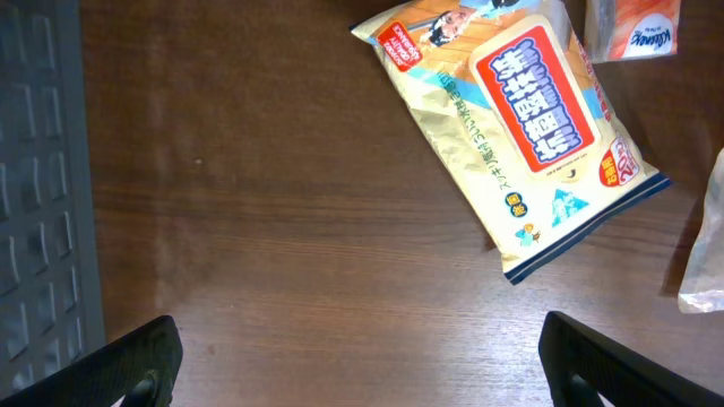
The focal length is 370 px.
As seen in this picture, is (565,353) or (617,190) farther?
(617,190)

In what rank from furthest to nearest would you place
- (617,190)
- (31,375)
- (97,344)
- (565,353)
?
(97,344) → (617,190) → (31,375) → (565,353)

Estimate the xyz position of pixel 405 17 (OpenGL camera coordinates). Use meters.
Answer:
(0.025, 0.111, -0.217)

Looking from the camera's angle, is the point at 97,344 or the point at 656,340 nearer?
the point at 97,344

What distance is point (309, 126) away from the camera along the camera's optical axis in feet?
0.876

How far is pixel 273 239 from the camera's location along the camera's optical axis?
0.935ft

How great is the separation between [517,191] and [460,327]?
12.9 centimetres

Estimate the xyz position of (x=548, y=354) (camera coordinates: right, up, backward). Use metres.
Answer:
(0.047, -0.038, -0.092)

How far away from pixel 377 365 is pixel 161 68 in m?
0.286

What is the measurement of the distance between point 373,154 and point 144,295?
0.213m

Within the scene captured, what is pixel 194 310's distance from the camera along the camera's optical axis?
29.5 cm

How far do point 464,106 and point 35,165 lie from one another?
0.267 meters

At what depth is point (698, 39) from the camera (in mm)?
268

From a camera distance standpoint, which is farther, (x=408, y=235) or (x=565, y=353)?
(x=408, y=235)

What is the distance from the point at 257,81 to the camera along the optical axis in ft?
0.846

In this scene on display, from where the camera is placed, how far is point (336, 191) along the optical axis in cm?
27.9

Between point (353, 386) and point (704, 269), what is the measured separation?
31.9 centimetres

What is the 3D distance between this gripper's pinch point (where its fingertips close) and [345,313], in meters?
0.216

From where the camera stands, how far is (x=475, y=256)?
0.298 metres

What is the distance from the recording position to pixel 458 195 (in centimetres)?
28.5

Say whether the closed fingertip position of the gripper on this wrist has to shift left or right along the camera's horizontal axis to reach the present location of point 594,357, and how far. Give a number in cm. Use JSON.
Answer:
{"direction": "right", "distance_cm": 4.9}

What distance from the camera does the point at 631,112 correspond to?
278mm

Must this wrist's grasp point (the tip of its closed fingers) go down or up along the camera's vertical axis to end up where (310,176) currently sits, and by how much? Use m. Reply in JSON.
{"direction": "up", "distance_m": 0.054}

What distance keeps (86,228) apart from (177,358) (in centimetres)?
23.3

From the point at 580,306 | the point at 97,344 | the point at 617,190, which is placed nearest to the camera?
the point at 617,190

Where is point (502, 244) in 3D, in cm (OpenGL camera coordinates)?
(10.4, -3.0, -27.3)

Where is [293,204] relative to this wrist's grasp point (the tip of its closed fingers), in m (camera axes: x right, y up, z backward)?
(-0.052, 0.034, -0.184)
